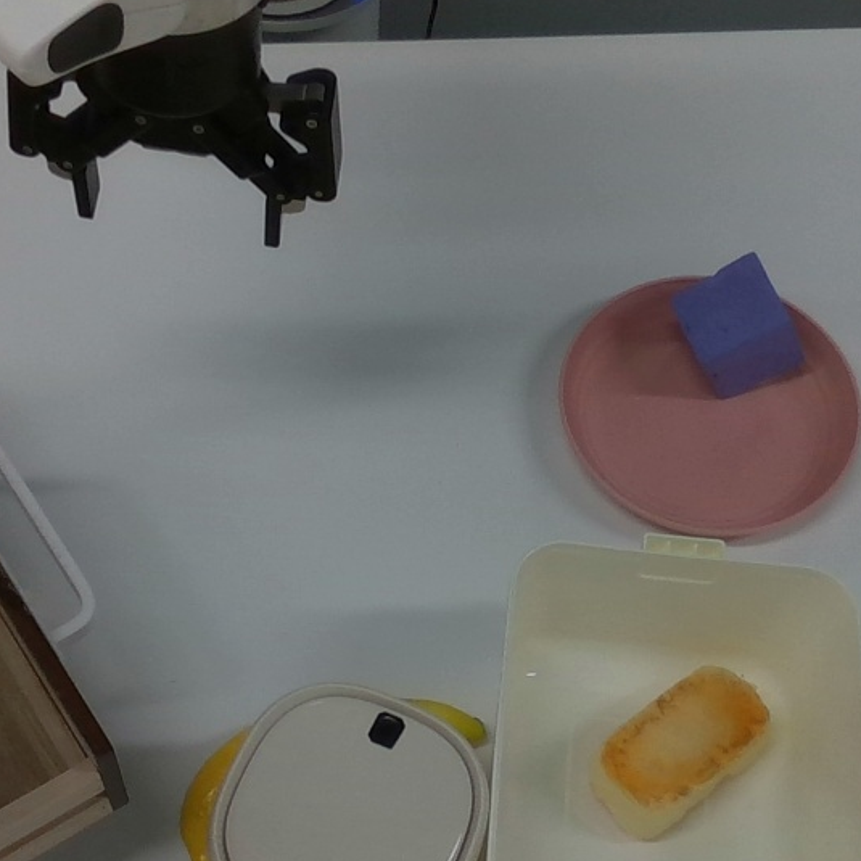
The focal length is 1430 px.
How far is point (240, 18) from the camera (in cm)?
56.5
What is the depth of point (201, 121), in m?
0.624
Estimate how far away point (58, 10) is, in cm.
50.5
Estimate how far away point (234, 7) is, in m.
0.544
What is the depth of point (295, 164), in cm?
67.1
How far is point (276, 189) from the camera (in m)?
0.668
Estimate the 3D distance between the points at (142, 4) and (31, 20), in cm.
4.1
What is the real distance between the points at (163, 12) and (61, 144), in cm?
15.3
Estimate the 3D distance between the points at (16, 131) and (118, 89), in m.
0.087
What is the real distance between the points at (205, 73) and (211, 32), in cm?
1.9
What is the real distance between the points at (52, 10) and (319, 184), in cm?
17.9
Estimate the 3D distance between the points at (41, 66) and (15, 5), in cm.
2.2
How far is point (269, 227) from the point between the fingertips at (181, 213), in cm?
5.0
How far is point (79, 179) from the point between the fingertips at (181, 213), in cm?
5.6
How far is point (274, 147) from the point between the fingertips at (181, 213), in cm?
6.9
